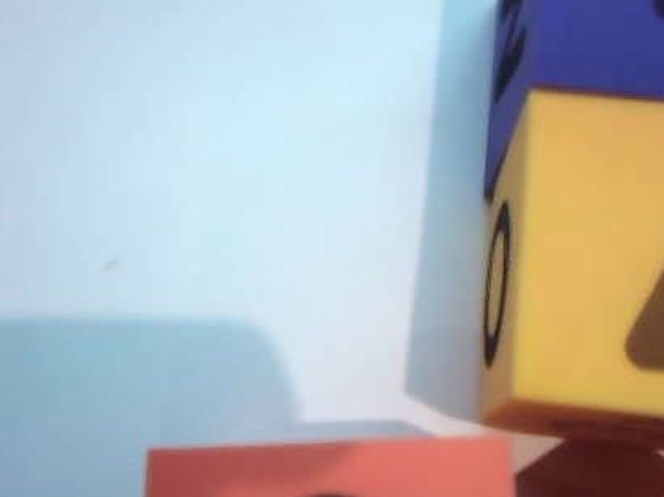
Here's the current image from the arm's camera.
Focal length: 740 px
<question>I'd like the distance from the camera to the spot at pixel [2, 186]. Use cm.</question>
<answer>Around 16.2 cm</answer>
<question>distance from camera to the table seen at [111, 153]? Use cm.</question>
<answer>Around 16.3 cm</answer>
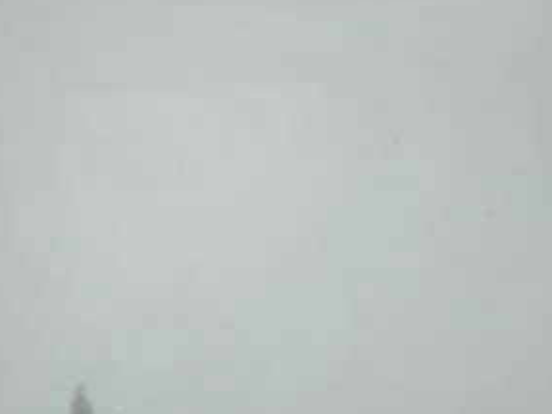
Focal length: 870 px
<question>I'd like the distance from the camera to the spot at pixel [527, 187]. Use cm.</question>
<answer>Around 29.8 cm</answer>
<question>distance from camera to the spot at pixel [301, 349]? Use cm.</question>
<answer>Around 24.8 cm</answer>
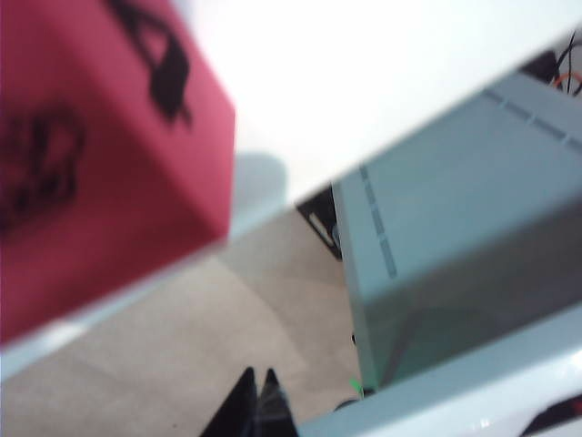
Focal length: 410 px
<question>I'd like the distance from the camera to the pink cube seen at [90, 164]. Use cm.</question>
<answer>Around 5.4 cm</answer>
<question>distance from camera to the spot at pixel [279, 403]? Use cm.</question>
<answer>Around 8.3 cm</answer>
